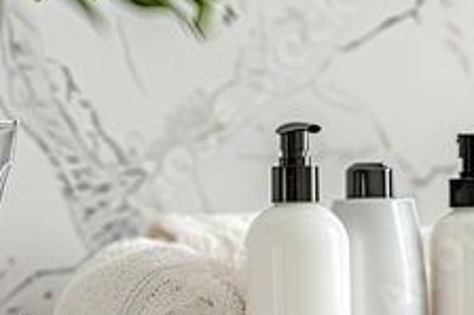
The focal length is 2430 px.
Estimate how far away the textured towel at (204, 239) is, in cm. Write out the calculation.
Edge pixels: (146, 229), (243, 258)
True size ≈ 7.2 cm
Size in pixels = sqrt((243 - 146)^2 + (258 - 229)^2) = 101 px
Depth = focal length * true size / size in pixels = 2430 * 7.2 / 101 = 173.2 cm
